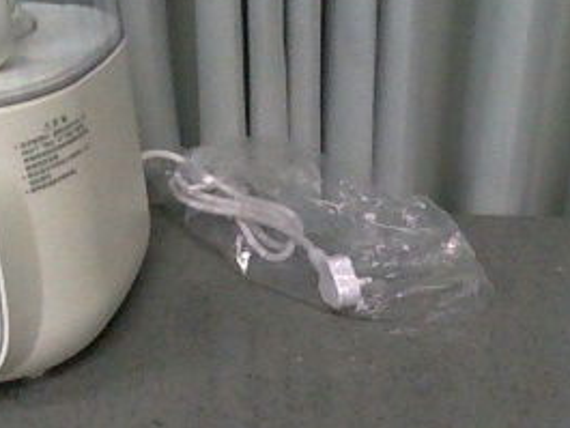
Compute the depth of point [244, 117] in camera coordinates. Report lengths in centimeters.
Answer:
Looks like 67.2 centimeters.
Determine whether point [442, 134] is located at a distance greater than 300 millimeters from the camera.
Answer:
yep
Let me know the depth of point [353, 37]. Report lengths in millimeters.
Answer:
Close to 624 millimeters.
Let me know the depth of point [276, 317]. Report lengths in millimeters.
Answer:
The depth is 541 millimeters.
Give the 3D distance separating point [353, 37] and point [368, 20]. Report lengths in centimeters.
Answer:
1.7 centimeters
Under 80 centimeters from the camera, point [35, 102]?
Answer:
yep
